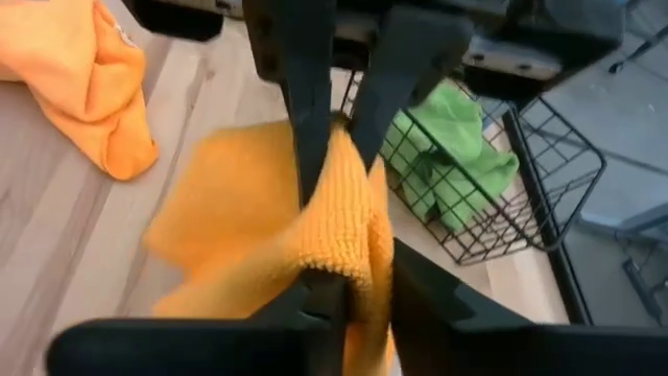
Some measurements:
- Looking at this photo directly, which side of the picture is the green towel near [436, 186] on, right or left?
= right
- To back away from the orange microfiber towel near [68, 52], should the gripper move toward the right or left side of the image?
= right
